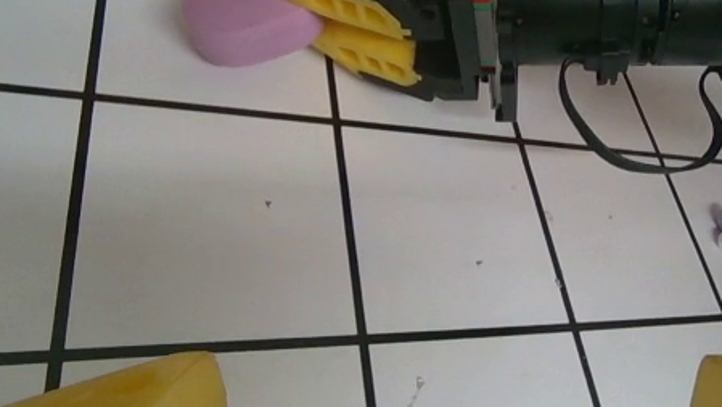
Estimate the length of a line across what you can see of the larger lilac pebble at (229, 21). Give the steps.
Real size ≈ 4.4 cm
Endpoints: (188, 35), (289, 2)
Apparent size = √((289 - 188)² + (35 - 2)²) = 106 px
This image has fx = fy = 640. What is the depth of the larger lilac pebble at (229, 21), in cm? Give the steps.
Depth = focal length · real size / apparent size = 640 · 4.4 / 106 = 26.6 cm
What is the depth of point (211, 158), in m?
0.253
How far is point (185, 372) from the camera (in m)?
0.082
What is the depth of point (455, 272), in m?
0.273
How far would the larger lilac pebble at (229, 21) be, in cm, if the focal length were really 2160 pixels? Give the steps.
Depth = focal length · real size / apparent size = 2160 · 4.4 / 106 = 89.7 cm
